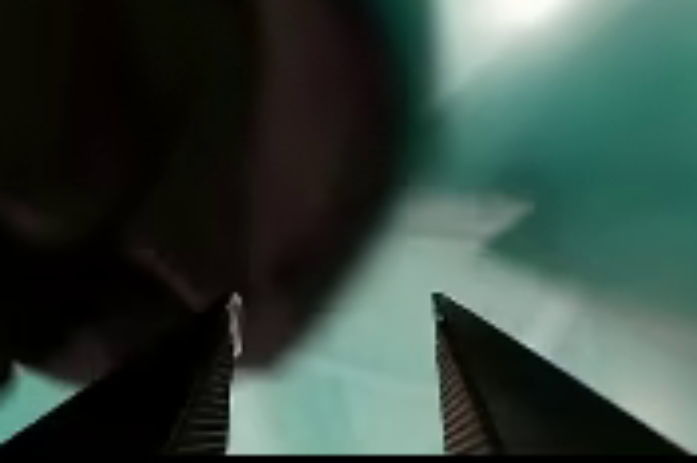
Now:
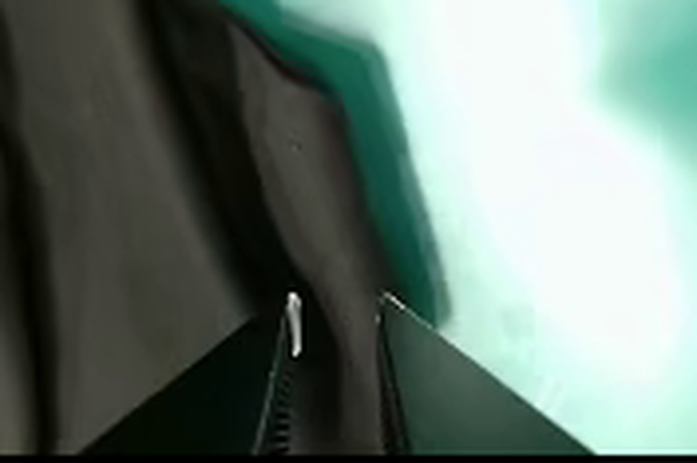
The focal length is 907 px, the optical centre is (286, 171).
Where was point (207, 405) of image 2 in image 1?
on the gripper
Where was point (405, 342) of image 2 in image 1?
on the gripper
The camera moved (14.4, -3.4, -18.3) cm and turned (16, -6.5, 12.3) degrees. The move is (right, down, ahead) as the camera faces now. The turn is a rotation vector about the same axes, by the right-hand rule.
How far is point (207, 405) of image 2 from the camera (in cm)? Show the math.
Match in image 1: it moves with the camera, so can't triangulate
Depth ≈ 12.1 cm
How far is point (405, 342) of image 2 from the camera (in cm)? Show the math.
Match in image 1: it moves with the camera, so can't triangulate
Depth ≈ 13.9 cm
